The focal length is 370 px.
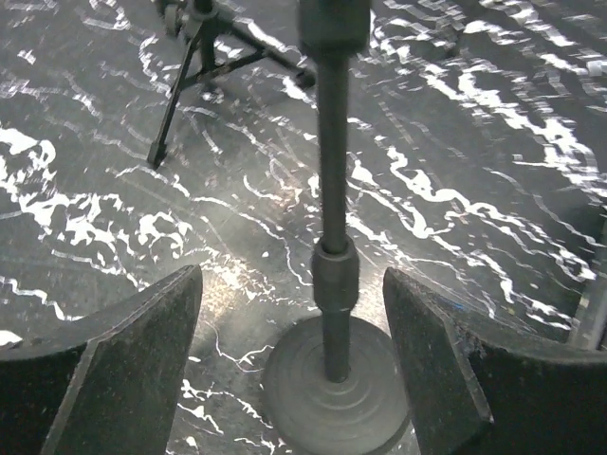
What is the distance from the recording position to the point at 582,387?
4.8 cm

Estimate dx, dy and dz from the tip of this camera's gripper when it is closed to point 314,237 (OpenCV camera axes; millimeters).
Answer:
(18, -12, 191)

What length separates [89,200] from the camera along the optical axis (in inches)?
12.35

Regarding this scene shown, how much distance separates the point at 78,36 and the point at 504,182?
455mm

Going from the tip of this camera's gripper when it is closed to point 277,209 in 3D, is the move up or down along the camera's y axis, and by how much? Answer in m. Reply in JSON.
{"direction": "up", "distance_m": 0.038}

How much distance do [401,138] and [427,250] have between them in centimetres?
11.9

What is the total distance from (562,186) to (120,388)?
47.6 centimetres

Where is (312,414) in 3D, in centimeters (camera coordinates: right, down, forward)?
(1.1, 12.7, 25.4)

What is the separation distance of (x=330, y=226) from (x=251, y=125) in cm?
22.8

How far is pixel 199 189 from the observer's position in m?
0.333

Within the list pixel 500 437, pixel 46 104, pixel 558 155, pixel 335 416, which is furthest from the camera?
pixel 558 155

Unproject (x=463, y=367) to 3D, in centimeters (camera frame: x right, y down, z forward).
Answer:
(3.5, 2.9, 7.8)

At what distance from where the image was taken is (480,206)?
381 mm

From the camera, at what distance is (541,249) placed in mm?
381

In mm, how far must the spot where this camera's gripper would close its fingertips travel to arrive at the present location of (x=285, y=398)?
150

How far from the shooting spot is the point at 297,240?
1.105 ft

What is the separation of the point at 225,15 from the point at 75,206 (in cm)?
19.6

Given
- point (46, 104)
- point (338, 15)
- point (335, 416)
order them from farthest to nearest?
point (46, 104)
point (335, 416)
point (338, 15)

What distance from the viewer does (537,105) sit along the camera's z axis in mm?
433

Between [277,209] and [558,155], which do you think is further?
[558,155]

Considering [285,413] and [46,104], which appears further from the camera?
[46,104]

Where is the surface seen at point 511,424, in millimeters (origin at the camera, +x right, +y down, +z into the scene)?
(37, 33, 63)

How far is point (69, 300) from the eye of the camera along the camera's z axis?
29.0cm

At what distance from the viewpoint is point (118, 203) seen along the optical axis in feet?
1.041

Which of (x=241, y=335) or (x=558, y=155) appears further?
(x=558, y=155)

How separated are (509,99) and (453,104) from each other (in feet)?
0.251

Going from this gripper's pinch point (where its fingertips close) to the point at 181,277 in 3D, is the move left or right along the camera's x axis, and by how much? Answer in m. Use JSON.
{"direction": "left", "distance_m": 0.037}
